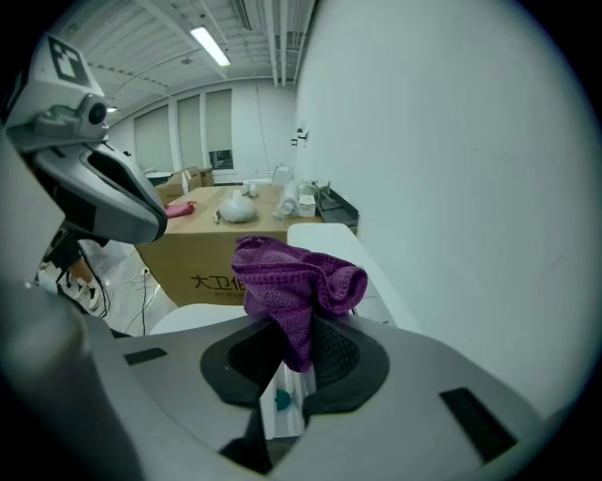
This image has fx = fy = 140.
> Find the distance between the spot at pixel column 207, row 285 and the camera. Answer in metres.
approximately 0.496 m
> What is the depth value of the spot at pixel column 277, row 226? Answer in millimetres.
approximately 438 mm
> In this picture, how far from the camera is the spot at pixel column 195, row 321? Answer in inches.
approximately 13.4 in
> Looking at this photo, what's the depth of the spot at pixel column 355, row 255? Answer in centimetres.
approximately 20.8 cm
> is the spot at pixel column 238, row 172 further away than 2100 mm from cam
yes
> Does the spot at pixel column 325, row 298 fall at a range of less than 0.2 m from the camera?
yes
